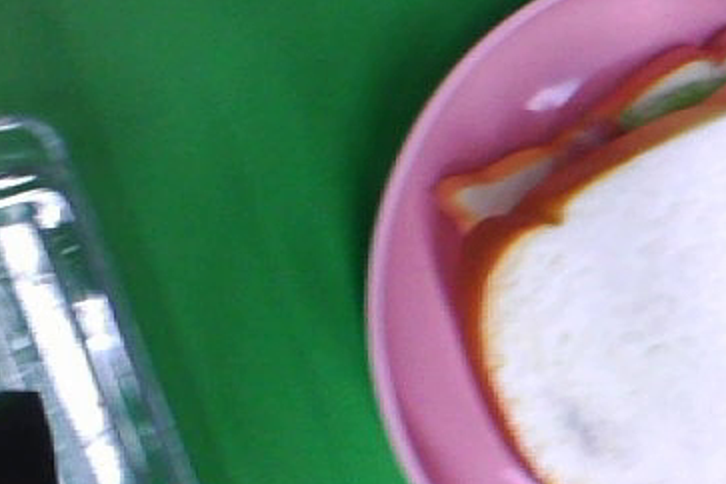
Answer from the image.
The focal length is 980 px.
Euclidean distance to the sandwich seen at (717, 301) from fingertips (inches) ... 7.1
